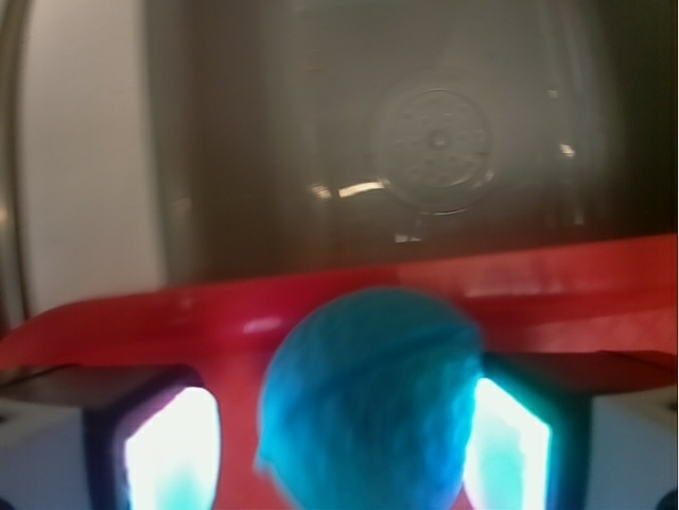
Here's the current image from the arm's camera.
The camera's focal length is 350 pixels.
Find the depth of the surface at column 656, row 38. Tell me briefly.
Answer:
The distance from the camera to the surface at column 656, row 38 is 92 millimeters.
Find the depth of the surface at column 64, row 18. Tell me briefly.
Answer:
The distance from the camera to the surface at column 64, row 18 is 102 millimeters.
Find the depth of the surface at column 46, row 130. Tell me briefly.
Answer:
The distance from the camera to the surface at column 46, row 130 is 103 millimeters.
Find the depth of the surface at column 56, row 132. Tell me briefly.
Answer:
The distance from the camera to the surface at column 56, row 132 is 103 millimeters.
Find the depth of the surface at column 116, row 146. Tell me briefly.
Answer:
The distance from the camera to the surface at column 116, row 146 is 103 millimeters.
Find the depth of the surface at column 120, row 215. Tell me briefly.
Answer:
The distance from the camera to the surface at column 120, row 215 is 103 millimeters.
